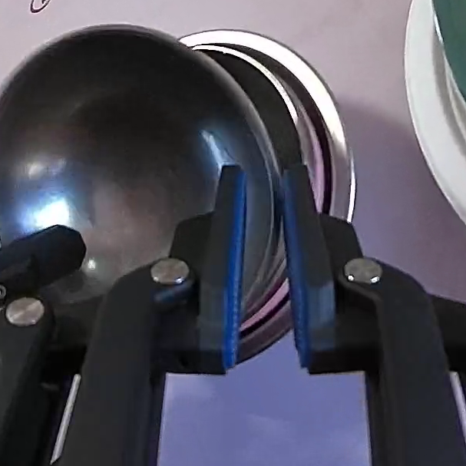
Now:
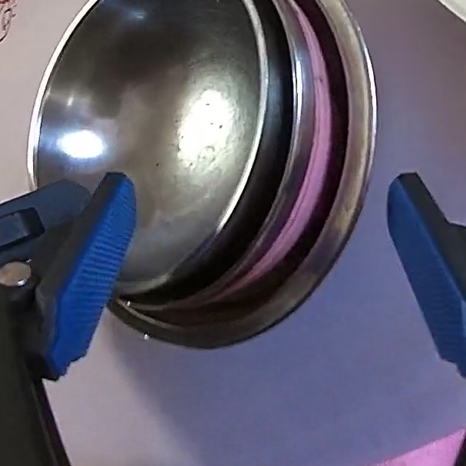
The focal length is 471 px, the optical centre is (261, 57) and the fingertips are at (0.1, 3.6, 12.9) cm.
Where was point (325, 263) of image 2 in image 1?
[259, 347]
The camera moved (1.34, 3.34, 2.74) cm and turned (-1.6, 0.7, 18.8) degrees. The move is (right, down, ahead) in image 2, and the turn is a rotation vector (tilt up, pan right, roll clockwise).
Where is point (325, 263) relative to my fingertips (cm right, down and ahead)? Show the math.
Same point in image 1: (259, 347)
Lens distortion: too large to triangulate
Depth ~ 11.4 cm
Right of the camera ~ 1.7 cm
Down from the camera ~ 5.4 cm
Offset = (right, down, depth) - fingertips = (1.7, 5.4, 11.4) - (0.1, 3.6, 12.9) = (1.6, 1.8, -1.5) cm
Would the fingertips close on that exact spot? maybe
